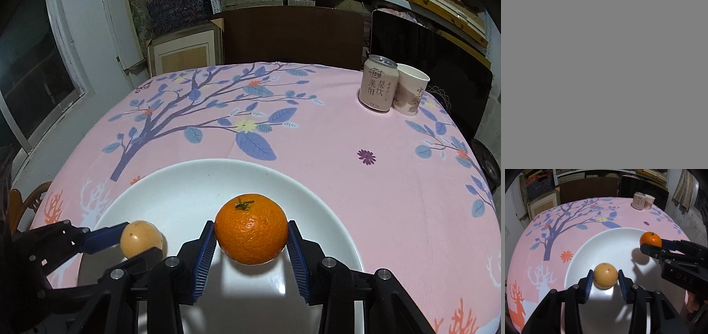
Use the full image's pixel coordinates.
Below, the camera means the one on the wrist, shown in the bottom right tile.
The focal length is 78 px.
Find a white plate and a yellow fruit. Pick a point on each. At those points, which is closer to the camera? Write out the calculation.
White plate: at (593, 245), depth ≈ 15.2 cm
Yellow fruit: at (605, 275), depth ≈ 10.0 cm
Depths: 10.0 < 15.2
Answer: yellow fruit
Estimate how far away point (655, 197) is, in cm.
87.6
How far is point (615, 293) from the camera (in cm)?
12.5
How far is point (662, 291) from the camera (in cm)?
12.1
